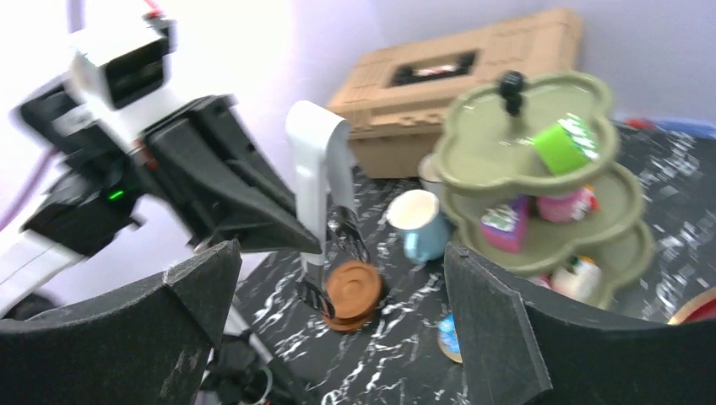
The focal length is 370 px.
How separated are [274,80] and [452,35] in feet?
1.239

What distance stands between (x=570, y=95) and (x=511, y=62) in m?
0.173

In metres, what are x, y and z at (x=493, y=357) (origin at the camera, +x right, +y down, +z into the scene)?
(0.036, 0.040, 0.097)

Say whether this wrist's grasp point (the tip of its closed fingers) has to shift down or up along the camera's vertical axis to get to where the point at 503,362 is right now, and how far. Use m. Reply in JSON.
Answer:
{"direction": "down", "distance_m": 0.021}

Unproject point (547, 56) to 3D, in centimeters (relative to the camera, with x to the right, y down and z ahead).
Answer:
(27.4, -21.8, 52.6)

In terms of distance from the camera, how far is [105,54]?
186mm

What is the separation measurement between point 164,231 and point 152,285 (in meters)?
0.727

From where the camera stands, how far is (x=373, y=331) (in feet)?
2.005

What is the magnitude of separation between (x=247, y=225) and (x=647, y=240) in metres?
0.536

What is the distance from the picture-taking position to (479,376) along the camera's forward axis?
0.108m

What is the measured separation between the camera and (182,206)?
0.242m

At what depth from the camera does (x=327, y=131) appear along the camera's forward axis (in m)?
0.169

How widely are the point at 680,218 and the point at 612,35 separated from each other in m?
0.313

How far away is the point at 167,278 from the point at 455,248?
0.312 feet

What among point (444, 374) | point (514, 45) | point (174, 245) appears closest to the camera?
point (444, 374)

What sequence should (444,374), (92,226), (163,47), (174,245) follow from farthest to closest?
(174,245), (444,374), (92,226), (163,47)

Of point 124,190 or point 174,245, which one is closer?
point 124,190

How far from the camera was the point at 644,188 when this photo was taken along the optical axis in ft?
1.845

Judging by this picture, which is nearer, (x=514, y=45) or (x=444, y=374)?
(x=444, y=374)

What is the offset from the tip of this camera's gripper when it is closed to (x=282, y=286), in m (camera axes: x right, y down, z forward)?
(-0.153, 0.151, 0.622)

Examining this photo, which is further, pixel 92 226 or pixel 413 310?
pixel 413 310

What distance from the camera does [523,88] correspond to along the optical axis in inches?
14.00

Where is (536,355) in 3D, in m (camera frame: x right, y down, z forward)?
(0.036, 0.031, 0.074)

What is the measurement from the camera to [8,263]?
322 millimetres

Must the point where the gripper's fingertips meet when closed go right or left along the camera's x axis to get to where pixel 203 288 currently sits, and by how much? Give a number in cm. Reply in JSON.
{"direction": "left", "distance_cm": 4.1}

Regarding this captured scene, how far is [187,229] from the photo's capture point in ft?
0.854

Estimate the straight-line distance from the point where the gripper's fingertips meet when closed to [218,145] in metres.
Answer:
0.132
